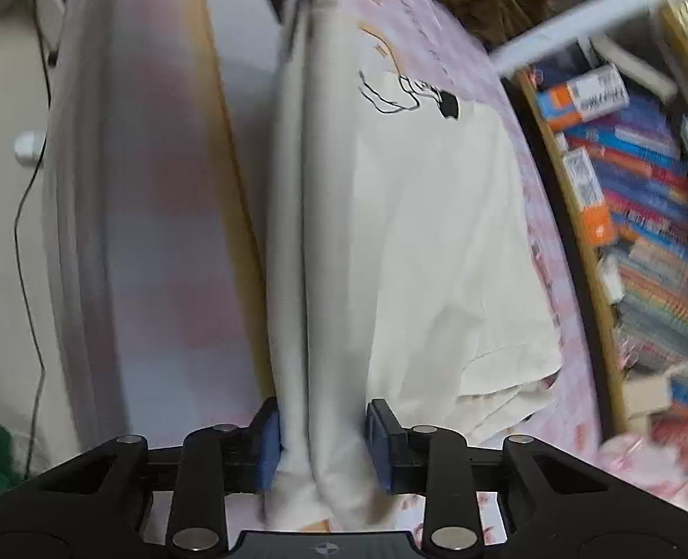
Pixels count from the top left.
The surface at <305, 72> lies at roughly 5.4 in from the camera.
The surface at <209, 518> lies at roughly 2.3 in from the camera.
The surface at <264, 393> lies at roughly 6.7 in from the camera.
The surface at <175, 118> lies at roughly 7.0 in from the camera.
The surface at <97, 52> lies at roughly 6.4 in from the camera.
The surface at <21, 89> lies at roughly 29.7 in from the camera.
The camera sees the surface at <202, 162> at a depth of 7.2 in.
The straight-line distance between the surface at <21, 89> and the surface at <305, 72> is 40.7 in.
